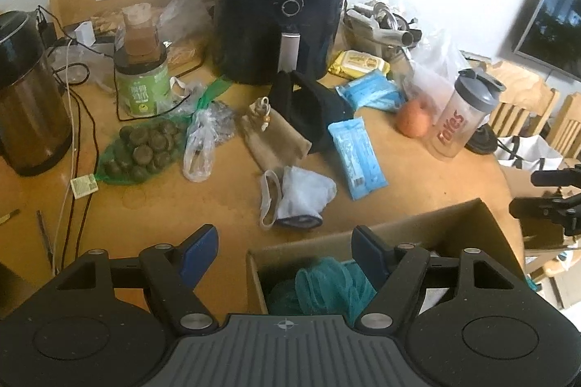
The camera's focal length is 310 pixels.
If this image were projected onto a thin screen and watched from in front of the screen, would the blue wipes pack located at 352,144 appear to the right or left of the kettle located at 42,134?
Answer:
Right.
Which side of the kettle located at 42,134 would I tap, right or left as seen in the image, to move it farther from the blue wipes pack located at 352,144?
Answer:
Right.
